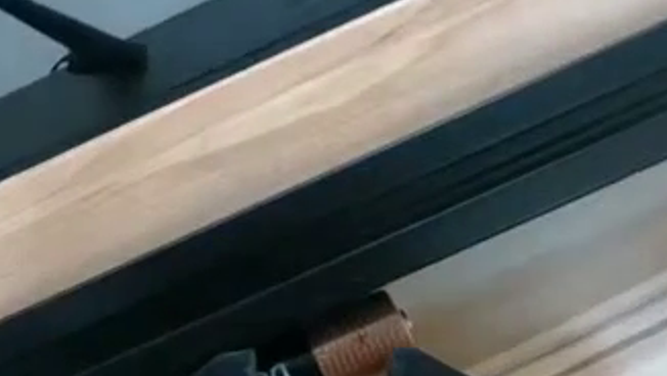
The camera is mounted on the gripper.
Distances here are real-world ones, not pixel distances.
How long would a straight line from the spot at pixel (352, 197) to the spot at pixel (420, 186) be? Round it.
1 cm.
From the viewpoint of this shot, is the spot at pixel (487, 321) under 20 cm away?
Yes.
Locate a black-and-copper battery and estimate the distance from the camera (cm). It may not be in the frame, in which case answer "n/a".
(328, 354), 11 cm
